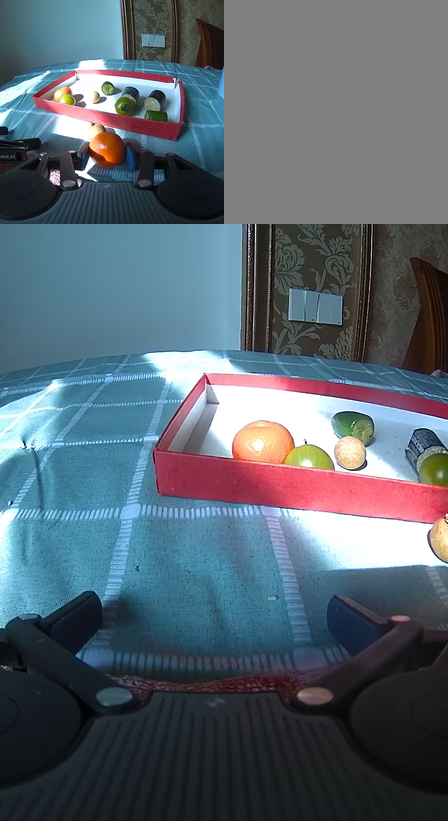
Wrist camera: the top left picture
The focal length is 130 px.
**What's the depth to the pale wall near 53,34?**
74.5 cm

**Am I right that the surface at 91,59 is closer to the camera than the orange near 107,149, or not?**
no

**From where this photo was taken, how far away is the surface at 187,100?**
27.0 cm

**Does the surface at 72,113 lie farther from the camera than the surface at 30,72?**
no

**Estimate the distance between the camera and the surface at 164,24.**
68.7 cm

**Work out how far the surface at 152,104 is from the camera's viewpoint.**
22.6 cm

